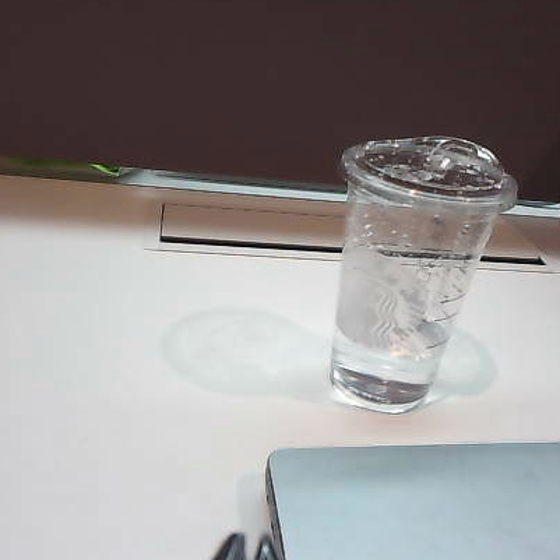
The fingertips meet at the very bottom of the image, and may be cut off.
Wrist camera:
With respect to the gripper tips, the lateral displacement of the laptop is 9.7 centimeters to the right.
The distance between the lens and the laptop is 28.7 centimeters.
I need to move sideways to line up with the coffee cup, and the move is 6.1 centimeters to the right.
